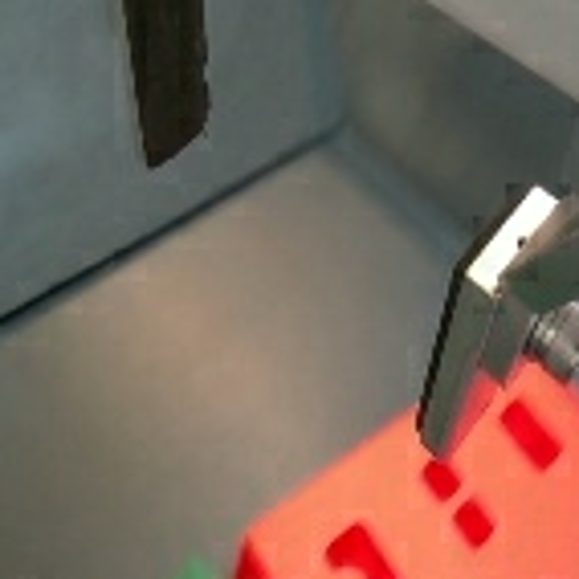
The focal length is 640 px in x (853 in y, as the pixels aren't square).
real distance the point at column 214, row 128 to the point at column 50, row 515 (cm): 27.0
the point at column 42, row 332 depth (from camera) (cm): 40.6
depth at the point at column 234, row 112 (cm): 53.2
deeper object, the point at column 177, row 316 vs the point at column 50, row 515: point at column 177, row 316
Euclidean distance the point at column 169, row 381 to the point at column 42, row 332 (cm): 8.6
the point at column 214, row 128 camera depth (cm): 51.7
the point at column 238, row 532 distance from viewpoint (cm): 35.8
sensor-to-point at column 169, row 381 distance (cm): 40.7
